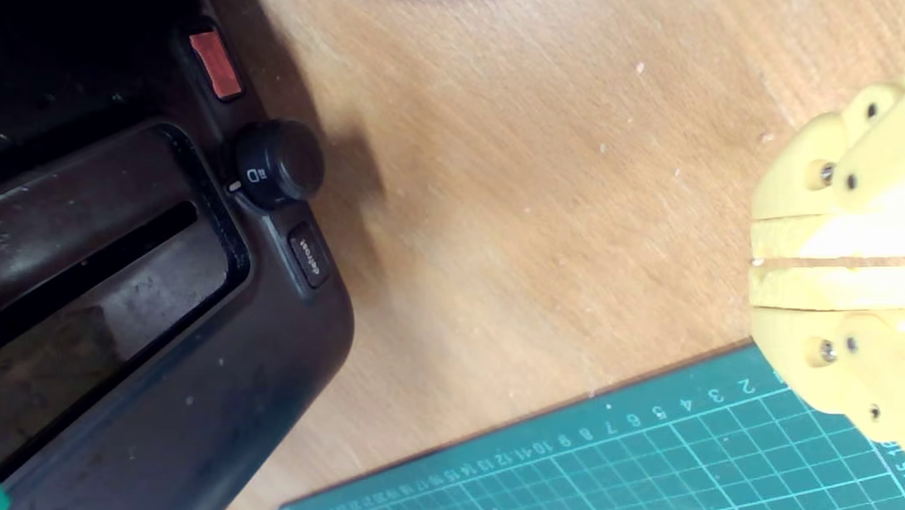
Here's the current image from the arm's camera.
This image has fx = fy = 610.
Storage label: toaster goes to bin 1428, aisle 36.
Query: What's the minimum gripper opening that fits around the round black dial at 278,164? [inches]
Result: around 1.5 in
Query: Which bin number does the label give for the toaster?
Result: Bin 1428
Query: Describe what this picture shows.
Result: A black toaster with a dial and buttons sits on a wooden table near a green cutting mat, with pale yellow gripper jaws at the right edge.
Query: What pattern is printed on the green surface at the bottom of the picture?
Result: A grid of pale lines
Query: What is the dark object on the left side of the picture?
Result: It is a black toaster.
